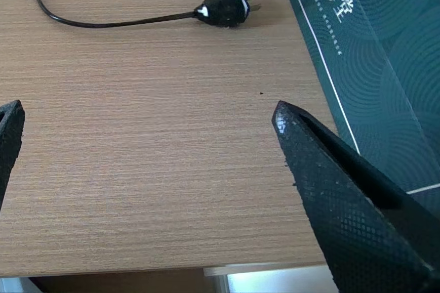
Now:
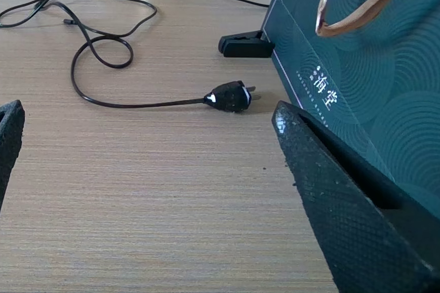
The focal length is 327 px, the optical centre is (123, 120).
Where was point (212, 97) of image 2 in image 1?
[204, 11]
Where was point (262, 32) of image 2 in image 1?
out of view
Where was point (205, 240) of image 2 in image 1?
[195, 178]
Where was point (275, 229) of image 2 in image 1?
[270, 161]
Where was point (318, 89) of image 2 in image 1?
out of view
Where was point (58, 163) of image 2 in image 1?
[27, 100]
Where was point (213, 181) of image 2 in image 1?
[204, 111]
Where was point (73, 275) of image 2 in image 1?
[54, 224]
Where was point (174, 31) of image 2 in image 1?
out of view
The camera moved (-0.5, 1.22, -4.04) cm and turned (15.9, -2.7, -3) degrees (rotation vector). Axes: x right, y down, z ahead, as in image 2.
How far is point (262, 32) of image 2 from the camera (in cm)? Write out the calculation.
Match in image 1: out of view, so can't triangulate
Depth ≈ 39.0 cm
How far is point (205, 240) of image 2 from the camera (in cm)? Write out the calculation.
Match in image 1: (195, 178)
Lens distortion: small
With the camera's turn undone = (195, 178) rotated by (-15.9, 2.7, 3) degrees = (213, 285)
Shift in y = 285 - 240 = 45 px
Pixels from centre = 285 - 120 = 165 px
Depth = (focal length × move down - pixels from centre × move ahead) / shift = (327 × 1.22 - 165 × (-4.04)) / 45 = (398.94 - (-666.6)) / 45 = 1065.54 / 45 = 23.7 cm
